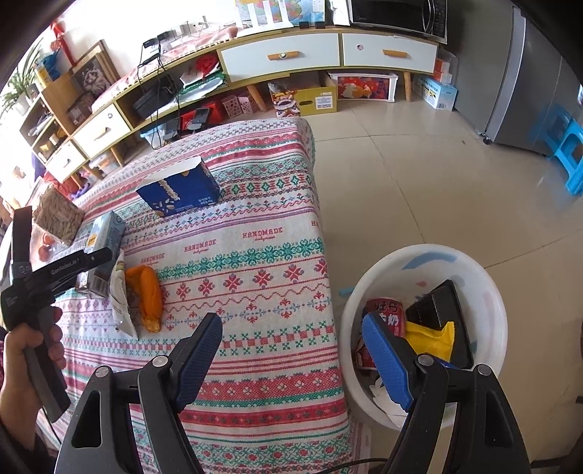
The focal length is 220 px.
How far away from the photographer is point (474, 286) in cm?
19.0

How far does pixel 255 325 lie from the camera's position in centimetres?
18.5

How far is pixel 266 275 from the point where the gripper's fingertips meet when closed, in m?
0.082

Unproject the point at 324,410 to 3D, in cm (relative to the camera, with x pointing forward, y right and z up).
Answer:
(14.8, 2.5, -12.3)

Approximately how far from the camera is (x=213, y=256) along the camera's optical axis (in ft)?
0.715

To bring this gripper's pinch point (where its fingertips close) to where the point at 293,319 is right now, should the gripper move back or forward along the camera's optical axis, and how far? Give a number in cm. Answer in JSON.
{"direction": "forward", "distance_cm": 5.6}

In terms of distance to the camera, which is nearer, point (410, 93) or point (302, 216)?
point (302, 216)

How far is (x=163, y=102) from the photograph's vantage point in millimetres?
733

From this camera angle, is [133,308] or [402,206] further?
[402,206]

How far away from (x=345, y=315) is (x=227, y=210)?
0.165m

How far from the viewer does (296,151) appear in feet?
0.916

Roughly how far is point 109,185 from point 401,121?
3.467ft

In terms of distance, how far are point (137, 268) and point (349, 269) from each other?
0.450m

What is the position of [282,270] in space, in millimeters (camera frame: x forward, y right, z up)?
(206, -10, -13)

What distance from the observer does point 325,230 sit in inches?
23.04

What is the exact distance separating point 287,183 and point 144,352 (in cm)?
25.0

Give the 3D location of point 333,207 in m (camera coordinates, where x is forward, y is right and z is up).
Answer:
(0.614, 0.115, 0.139)

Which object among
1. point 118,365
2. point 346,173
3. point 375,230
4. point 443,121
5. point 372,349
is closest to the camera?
point 372,349

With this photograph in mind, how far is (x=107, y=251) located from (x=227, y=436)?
250 millimetres

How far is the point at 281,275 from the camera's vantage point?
0.204 meters

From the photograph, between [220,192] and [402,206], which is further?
[402,206]

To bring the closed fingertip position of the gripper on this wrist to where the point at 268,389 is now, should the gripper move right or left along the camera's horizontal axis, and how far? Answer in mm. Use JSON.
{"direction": "left", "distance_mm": 21}

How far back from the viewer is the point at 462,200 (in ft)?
1.857

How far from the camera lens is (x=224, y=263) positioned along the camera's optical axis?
0.212 metres

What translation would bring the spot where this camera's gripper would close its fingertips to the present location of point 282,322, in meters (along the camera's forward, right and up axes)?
(0.056, -0.010, -0.019)

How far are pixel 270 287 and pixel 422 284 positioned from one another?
0.659 ft

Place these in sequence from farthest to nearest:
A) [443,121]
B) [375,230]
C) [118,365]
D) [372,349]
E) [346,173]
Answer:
[443,121] > [346,173] > [375,230] > [118,365] > [372,349]
